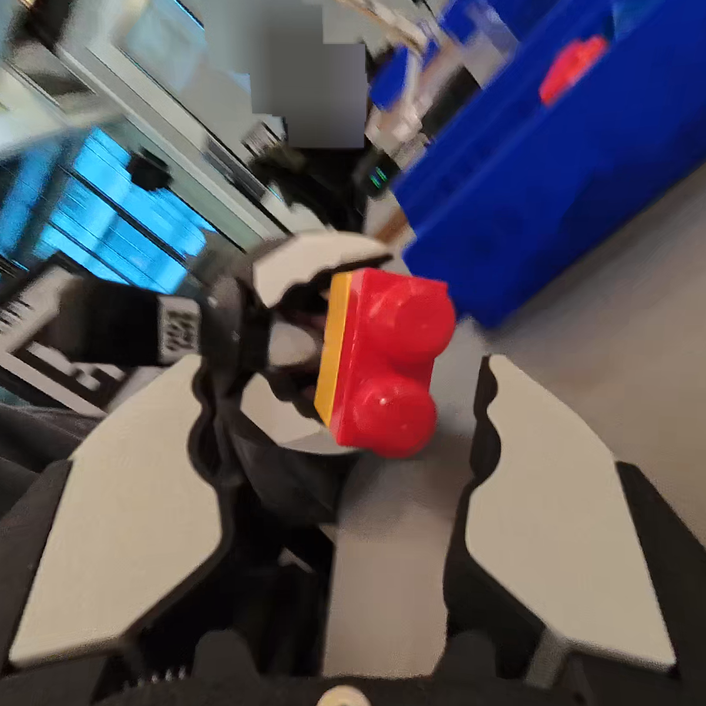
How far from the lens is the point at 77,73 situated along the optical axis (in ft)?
14.946

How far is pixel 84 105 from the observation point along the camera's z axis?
4.347 m

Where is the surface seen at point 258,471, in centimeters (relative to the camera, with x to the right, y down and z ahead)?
(-8.5, 10.9, 41.1)

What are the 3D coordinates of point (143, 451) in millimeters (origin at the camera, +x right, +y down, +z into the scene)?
(-40, 19, 88)

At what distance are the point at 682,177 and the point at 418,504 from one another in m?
0.278

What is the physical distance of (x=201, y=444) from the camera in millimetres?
93

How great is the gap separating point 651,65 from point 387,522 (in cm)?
32.1

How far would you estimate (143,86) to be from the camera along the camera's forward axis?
486.5 cm

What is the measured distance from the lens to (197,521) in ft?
0.241

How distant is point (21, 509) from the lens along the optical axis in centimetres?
7.5

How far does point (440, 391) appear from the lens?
0.384 metres

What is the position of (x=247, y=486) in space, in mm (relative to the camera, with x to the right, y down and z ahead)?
(-102, 130, 437)

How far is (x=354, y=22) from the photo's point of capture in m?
4.425

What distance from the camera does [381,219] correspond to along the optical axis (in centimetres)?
84.5
